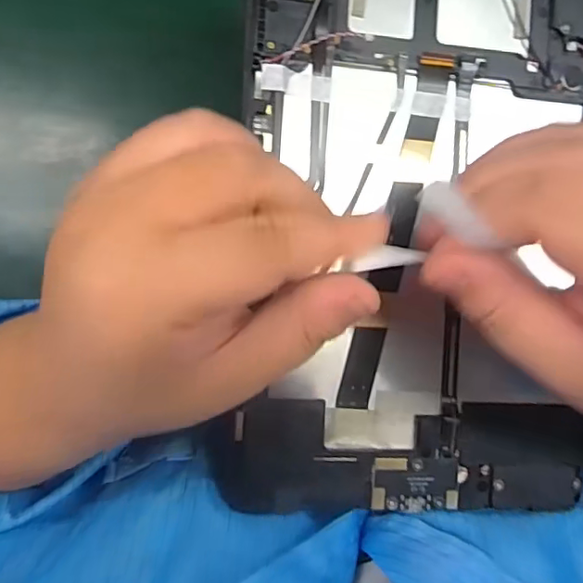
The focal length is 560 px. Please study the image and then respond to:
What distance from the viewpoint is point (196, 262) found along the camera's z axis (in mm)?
139

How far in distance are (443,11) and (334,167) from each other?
0.08 metres

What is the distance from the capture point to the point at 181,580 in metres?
0.20

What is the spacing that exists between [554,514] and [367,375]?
0.10 m

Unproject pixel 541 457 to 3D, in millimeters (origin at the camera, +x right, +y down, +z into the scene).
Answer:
(105, 69, 231)

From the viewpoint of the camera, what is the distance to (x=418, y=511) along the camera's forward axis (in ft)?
0.74

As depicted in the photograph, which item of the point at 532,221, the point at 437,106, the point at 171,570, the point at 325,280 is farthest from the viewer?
the point at 437,106

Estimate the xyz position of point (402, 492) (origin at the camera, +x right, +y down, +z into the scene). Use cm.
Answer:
(4.5, 8.0, 22.5)

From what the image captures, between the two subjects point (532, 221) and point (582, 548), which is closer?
point (532, 221)

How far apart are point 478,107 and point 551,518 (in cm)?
17.4

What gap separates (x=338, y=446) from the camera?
0.22 metres

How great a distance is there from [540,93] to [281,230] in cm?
15.1

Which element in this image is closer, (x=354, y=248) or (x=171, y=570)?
(x=354, y=248)

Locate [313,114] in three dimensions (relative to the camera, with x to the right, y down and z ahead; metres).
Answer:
(0.009, -0.071, 0.220)

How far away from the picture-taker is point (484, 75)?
0.23 metres

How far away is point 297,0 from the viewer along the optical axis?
8.50 inches

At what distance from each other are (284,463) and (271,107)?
0.14 m

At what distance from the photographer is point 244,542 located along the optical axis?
208 millimetres

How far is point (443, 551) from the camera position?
0.20 metres

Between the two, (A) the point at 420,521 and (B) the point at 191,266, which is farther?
(A) the point at 420,521

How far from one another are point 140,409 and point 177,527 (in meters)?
0.08

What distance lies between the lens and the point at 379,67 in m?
0.22

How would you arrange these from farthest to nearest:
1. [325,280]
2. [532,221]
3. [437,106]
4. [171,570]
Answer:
[437,106], [171,570], [325,280], [532,221]
